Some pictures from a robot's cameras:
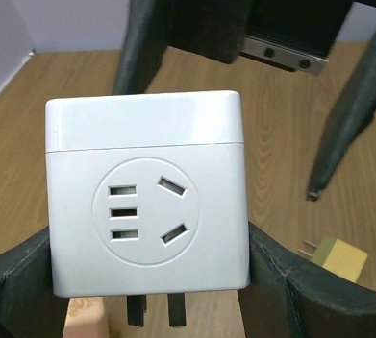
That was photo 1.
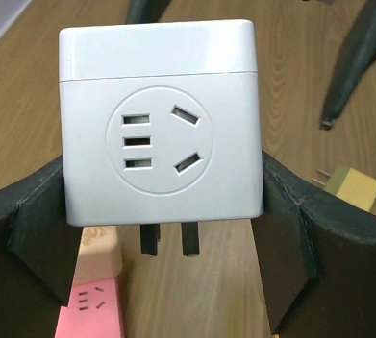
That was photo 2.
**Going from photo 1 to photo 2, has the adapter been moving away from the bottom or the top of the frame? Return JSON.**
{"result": "the bottom"}

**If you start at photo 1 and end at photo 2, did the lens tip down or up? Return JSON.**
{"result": "down"}

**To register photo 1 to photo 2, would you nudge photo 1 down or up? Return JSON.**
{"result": "up"}

